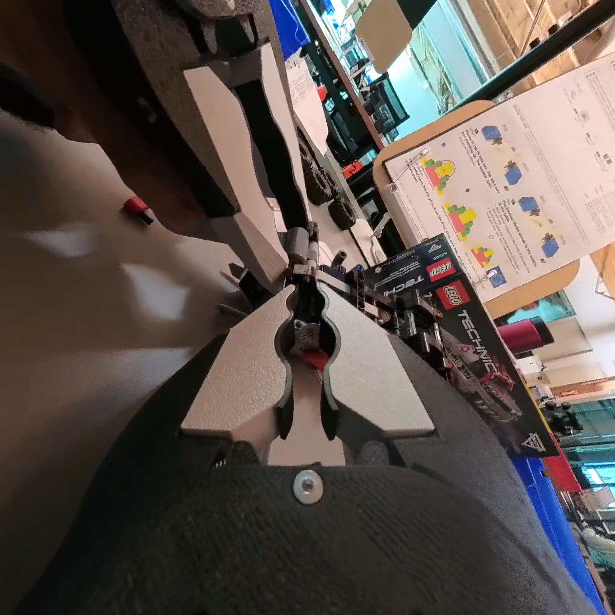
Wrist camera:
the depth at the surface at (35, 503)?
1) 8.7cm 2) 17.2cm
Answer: 1
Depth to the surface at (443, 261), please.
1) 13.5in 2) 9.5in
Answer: 1
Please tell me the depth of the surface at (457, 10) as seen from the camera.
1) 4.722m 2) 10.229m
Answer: 1
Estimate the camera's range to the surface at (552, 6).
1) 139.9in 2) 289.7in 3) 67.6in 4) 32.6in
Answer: 1
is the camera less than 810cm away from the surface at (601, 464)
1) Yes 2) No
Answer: 1
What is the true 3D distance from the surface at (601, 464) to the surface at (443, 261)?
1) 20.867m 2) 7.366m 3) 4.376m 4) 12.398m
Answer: 2
